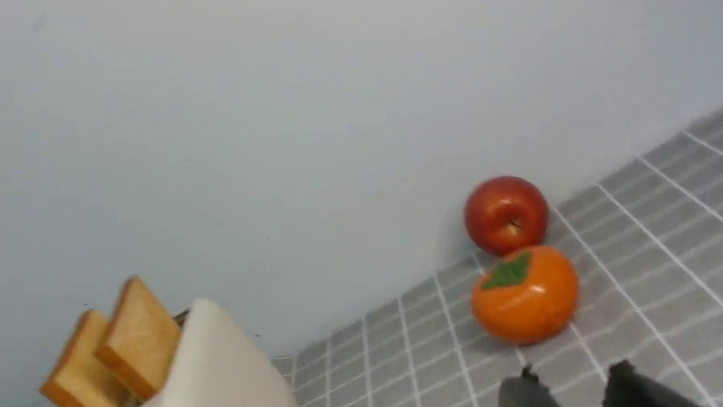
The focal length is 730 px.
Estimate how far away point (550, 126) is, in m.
0.754
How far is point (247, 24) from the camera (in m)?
0.733
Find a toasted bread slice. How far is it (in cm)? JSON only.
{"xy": [83, 387], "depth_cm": 56.1}
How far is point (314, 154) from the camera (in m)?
0.783
